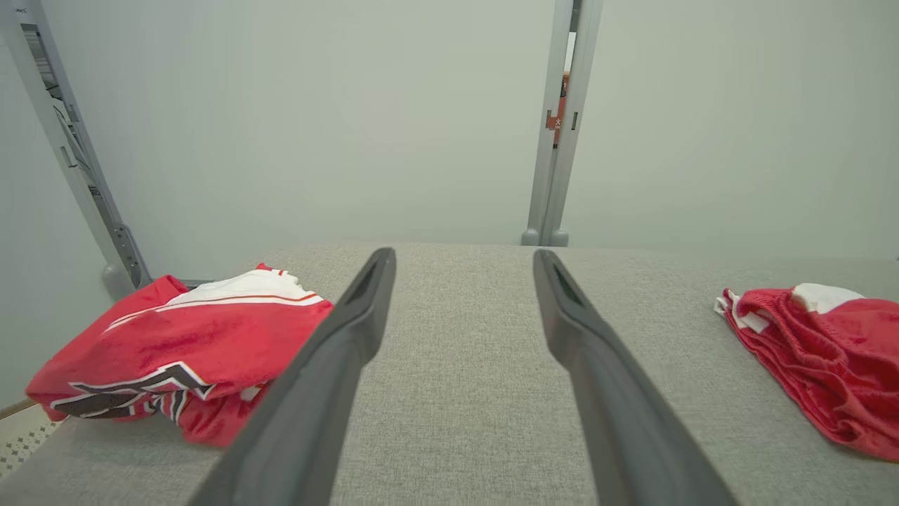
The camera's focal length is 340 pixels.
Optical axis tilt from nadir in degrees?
approximately 59 deg
